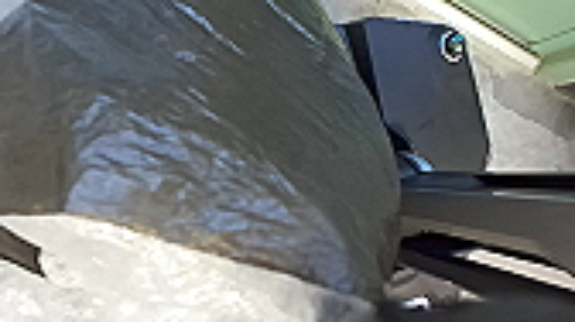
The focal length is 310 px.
Checking: how far is the spot at column 22, row 183 from my camera right now (inches)? Number only.
4.5
Range to the spot at column 405, row 190 (inches)? Number only.
9.6
Estimate the camera's range to the spot at column 521, row 56. In inches, please. Number only.
44.1
